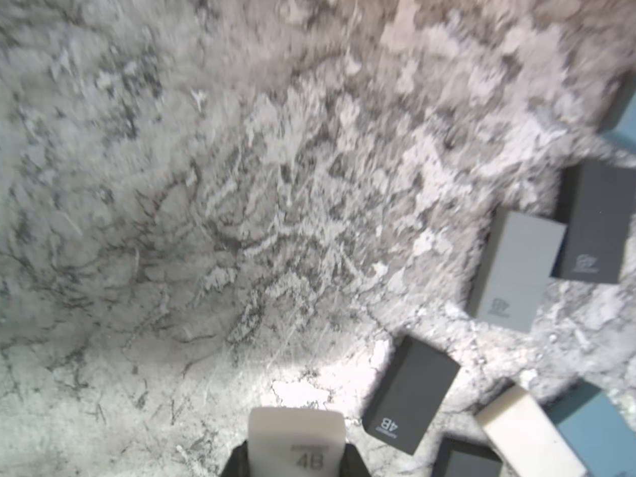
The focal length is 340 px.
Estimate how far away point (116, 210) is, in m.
0.149
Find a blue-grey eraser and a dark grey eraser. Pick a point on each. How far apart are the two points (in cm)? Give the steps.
Blue-grey eraser: at (598, 435), depth ~ 14.5 cm
Dark grey eraser: at (417, 381), depth ~ 14.5 cm
Difference across the image ~ 8.2 cm
Depth difference = 14.5 - 14.5 = 0.0 cm
Total distance = sqrt(difference across the image**2 + depth difference**2) = sqrt(8.2**2 + 0.0**2) = 8.2 cm
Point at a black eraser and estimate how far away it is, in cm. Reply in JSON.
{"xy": [598, 188], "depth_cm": 13.3}
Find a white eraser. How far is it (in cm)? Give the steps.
Pixel: (521, 431)
Edges: (506, 461), (553, 426)
Size in pixels = sqrt((553 - 506)**2 + (461 - 426)**2) = 59 px
True size ~ 2.4 cm
Depth = focal length * true size / size in pixels = 340 * 2.4 / 59 = 13.8 cm
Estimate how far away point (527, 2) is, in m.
0.132
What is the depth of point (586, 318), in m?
0.149
